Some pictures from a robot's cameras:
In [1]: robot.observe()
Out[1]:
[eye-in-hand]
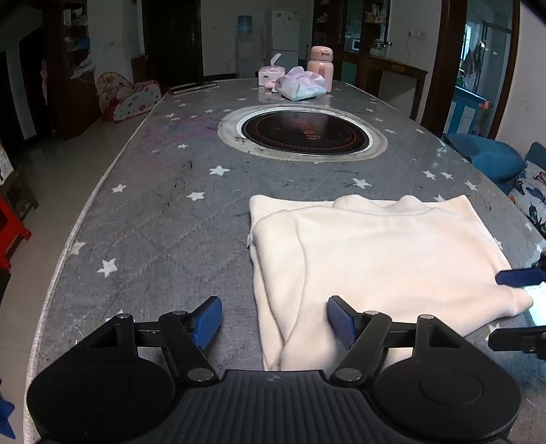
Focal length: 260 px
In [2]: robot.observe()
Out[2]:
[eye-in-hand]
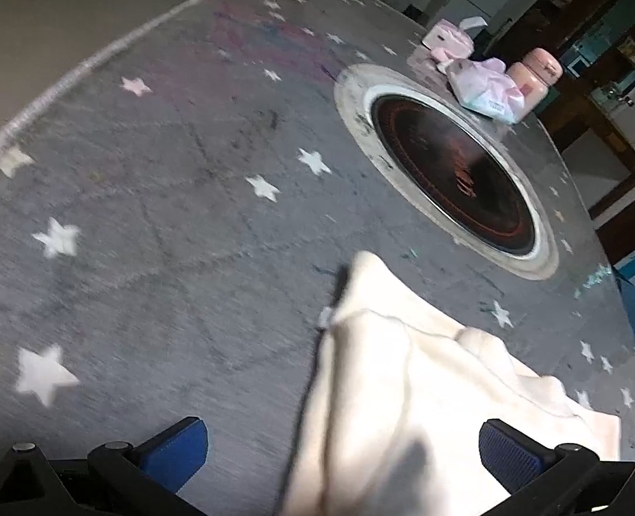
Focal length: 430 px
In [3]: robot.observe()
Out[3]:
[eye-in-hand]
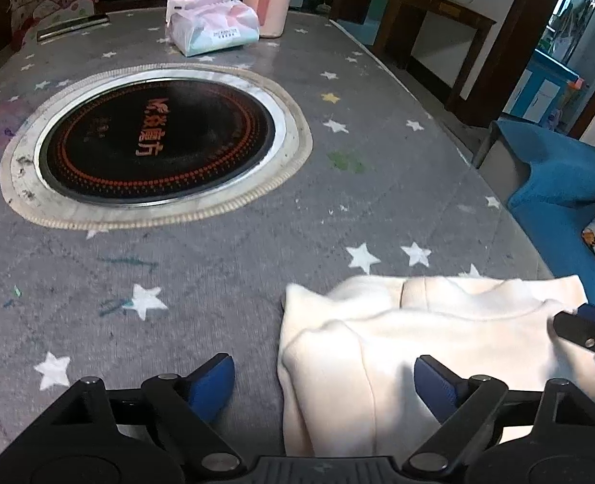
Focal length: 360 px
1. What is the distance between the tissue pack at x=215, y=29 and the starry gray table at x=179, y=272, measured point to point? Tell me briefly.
That's roughly 39.7 centimeters.
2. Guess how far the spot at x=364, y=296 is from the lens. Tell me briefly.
Its depth is about 18.8 centimeters.
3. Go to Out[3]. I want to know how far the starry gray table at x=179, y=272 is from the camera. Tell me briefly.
Close to 20.8 centimeters.
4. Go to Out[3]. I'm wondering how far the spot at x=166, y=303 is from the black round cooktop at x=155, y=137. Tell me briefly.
Somewhere around 18.3 centimeters.
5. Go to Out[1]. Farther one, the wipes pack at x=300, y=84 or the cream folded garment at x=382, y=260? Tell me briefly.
The wipes pack.
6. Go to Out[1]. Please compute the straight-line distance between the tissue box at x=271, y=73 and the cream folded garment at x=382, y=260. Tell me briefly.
Around 73.4 centimeters, point to point.
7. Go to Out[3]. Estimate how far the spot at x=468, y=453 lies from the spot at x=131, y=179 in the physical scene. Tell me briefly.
approx 28.1 centimeters
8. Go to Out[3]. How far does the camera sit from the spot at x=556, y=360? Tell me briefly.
Close to 17.9 centimeters.
